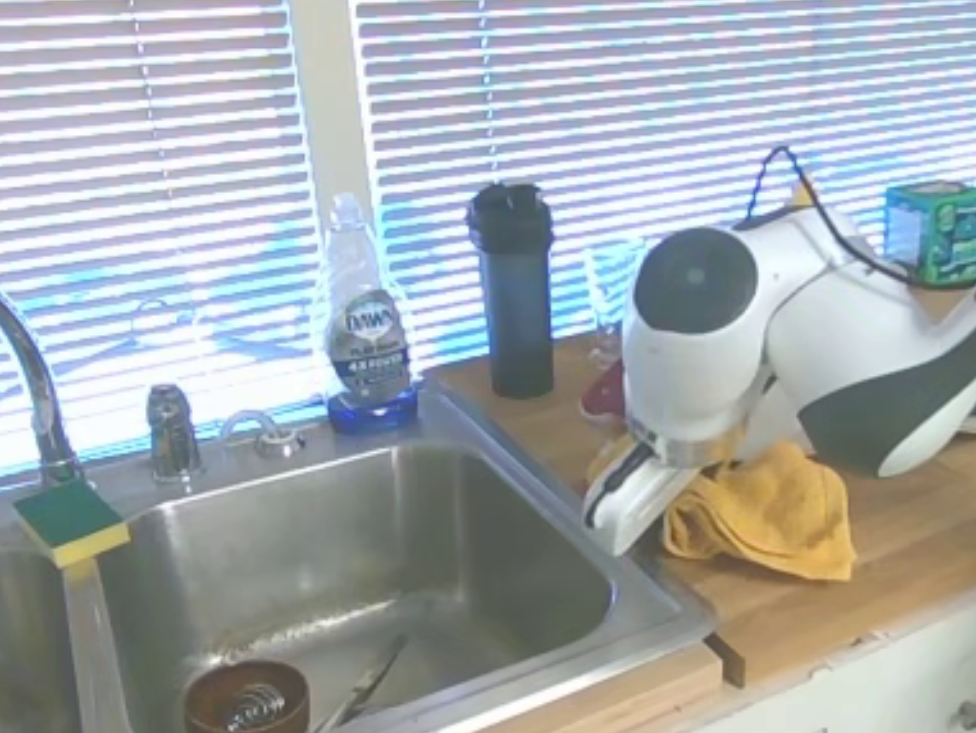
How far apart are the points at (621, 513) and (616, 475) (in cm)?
3.0
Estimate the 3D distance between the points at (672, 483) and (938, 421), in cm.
22.7
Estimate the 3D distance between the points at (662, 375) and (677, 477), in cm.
17.1
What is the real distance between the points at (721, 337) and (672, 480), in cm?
20.3
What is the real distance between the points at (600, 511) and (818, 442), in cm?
17.2
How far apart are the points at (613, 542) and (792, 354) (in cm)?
20.6
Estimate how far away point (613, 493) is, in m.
0.711
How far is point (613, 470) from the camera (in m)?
0.720
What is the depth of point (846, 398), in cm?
59.0
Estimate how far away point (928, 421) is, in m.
0.582
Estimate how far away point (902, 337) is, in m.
0.588
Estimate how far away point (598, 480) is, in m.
0.719
